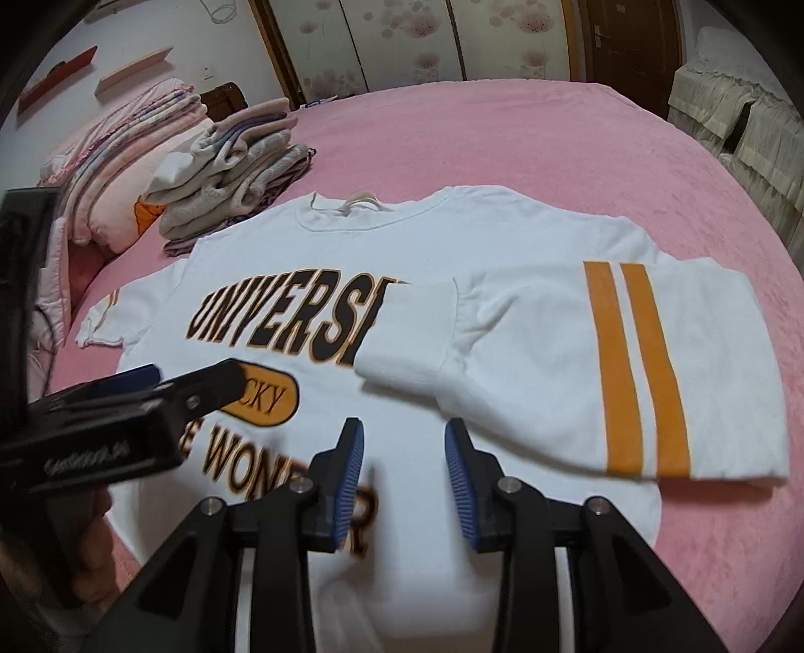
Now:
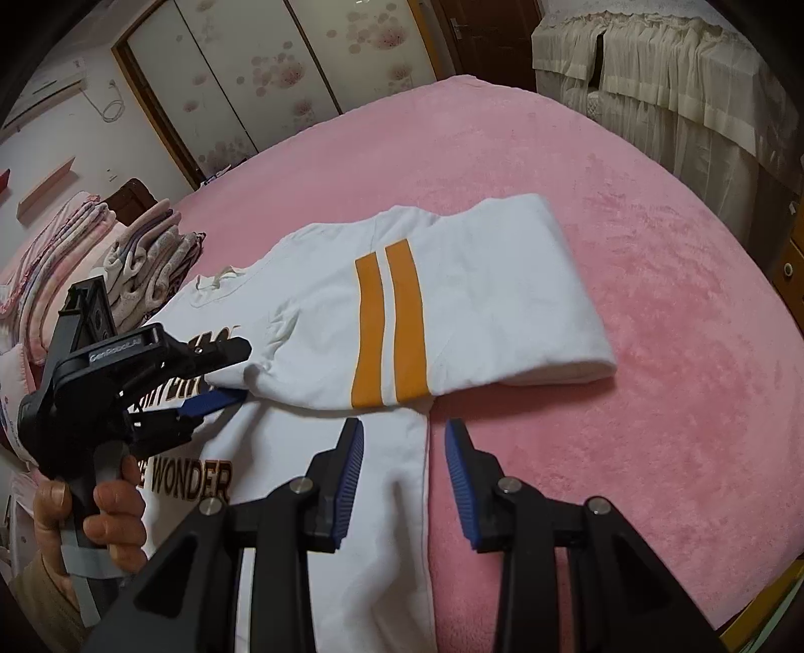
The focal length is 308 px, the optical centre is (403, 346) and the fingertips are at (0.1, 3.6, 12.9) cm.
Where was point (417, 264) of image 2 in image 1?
[657, 302]
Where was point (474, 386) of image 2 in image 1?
[724, 479]
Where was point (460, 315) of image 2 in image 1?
[707, 390]
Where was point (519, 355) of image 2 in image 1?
[757, 460]
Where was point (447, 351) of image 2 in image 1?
[705, 432]
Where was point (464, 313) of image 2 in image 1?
[711, 389]
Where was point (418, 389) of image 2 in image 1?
[682, 470]
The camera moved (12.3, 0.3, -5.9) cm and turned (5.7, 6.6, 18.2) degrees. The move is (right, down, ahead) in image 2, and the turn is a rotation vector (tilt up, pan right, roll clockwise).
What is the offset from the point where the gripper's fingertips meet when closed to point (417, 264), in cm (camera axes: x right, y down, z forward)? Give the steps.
Match in image 1: (657, 302)
Lens distortion: too large to triangulate
Depth ≈ 23.3 cm
Right of the camera ≈ 1.0 cm
Down from the camera ≈ -6.4 cm
Offset = (right, down, depth) - fingertips = (1.0, -6.4, 23.3) - (0.1, 3.6, 12.9) = (0.9, -10.0, 10.4) cm
Between the fingers? no
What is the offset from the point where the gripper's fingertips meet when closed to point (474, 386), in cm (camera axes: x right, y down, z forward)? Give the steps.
Match in image 1: (724, 479)
Lens distortion: too large to triangulate
Depth ≈ 15.5 cm
Right of the camera ≈ 3.7 cm
Down from the camera ≈ 2.1 cm
Offset = (right, down, depth) - fingertips = (3.7, 2.1, 15.5) - (0.1, 3.6, 12.9) = (3.6, -1.5, 2.6) cm
Between the fingers? no
